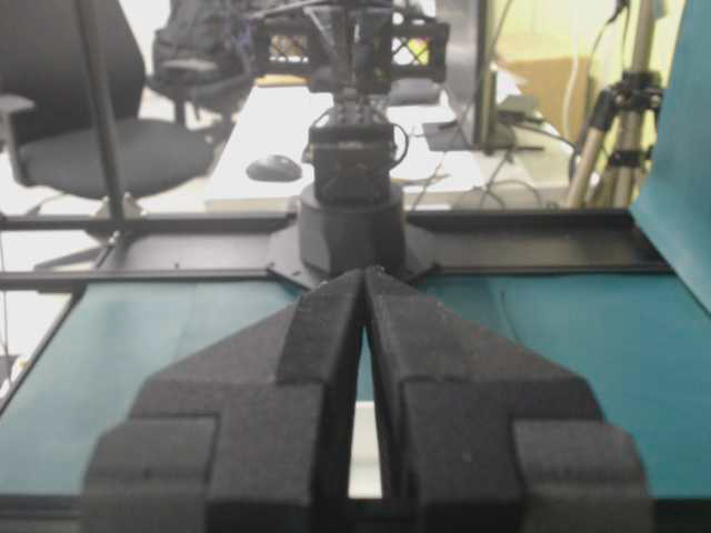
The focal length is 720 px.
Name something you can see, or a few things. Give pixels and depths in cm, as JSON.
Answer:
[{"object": "case", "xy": [363, 451], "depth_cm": 55.7}]

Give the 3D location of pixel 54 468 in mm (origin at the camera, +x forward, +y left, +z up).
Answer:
(555, 228, -147)

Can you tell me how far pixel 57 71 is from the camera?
2129 millimetres

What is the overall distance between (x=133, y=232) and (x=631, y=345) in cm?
61.8

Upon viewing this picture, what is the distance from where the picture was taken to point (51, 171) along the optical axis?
79.05 inches

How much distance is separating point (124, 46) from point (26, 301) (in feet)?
5.61

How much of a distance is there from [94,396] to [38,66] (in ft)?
5.75

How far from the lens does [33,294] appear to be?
0.80m

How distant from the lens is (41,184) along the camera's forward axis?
2.04 metres

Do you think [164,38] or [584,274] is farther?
[164,38]

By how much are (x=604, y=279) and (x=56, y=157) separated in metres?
1.70

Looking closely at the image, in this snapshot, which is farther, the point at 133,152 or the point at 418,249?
the point at 133,152

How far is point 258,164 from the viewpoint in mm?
1241

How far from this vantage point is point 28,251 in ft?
2.95

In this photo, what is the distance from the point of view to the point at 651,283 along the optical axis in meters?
0.80

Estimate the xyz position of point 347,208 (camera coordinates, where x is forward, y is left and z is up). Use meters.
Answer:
(0.748, 0.004, 0.072)

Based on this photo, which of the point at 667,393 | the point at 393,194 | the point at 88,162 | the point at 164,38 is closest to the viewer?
the point at 667,393

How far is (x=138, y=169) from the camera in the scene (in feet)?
6.42
